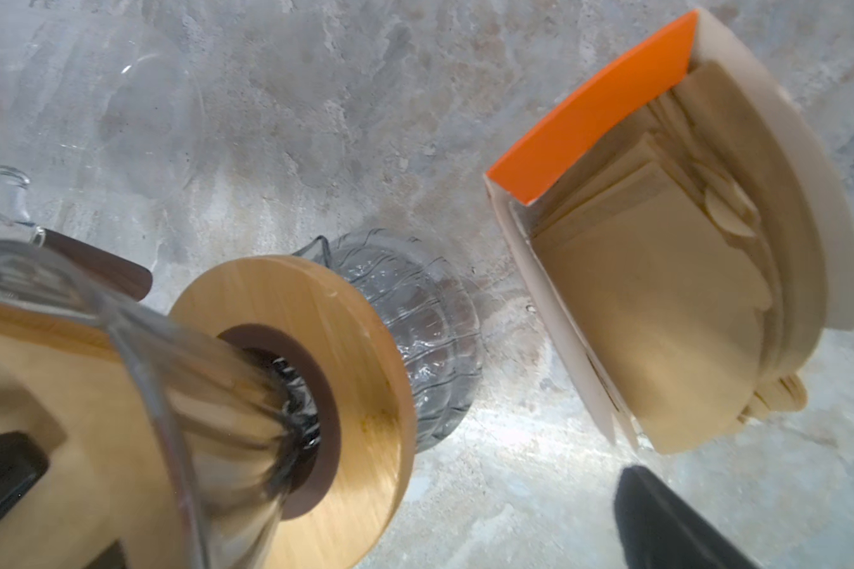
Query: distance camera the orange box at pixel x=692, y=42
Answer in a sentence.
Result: Measured from the camera, the orange box at pixel x=692, y=42 is 3.6 inches away.
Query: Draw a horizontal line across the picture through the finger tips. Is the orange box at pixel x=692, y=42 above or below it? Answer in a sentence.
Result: The orange box at pixel x=692, y=42 appears above the finger tips in the picture.
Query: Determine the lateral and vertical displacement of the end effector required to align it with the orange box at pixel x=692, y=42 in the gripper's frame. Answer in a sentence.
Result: Depth aside, aligning with the orange box at pixel x=692, y=42 needs a move of 2.3 inches right and 3.3 inches up.
